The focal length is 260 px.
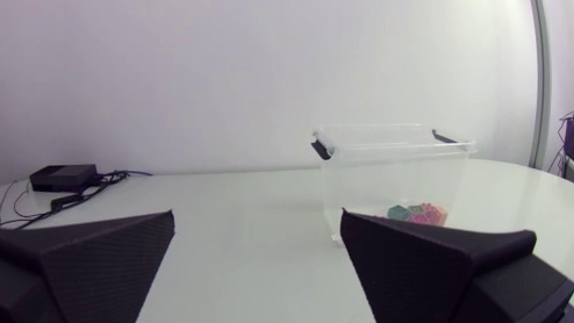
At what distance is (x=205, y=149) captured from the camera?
2.493 ft

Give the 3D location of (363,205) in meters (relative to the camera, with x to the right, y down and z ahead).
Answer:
(0.123, 0.070, 0.407)

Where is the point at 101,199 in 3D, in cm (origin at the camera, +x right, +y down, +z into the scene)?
(-49.1, 10.8, 57.5)

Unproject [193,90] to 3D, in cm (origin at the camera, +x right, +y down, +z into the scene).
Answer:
(-26.4, -20.4, 69.7)

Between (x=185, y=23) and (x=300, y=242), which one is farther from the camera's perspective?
(x=185, y=23)

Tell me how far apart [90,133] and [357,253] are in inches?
35.37

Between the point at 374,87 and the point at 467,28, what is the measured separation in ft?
1.686

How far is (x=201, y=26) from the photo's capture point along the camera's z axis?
640 mm

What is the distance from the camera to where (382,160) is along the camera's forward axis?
1.229ft

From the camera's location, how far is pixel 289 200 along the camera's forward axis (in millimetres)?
609

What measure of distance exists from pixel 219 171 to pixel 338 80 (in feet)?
1.493

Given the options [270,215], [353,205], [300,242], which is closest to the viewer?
[353,205]

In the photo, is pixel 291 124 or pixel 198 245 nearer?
pixel 198 245

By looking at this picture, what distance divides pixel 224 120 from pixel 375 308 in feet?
2.349

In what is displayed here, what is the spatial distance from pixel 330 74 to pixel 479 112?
26.93 inches

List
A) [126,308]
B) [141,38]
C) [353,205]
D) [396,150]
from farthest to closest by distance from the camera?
1. [141,38]
2. [353,205]
3. [396,150]
4. [126,308]

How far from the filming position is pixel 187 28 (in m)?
0.635

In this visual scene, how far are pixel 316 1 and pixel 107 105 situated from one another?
2.332 feet

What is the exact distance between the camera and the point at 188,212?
546mm

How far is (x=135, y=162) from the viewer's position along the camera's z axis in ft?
2.425

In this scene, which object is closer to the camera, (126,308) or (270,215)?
(126,308)

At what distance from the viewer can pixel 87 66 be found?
0.613m

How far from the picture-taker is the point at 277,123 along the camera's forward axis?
765 mm
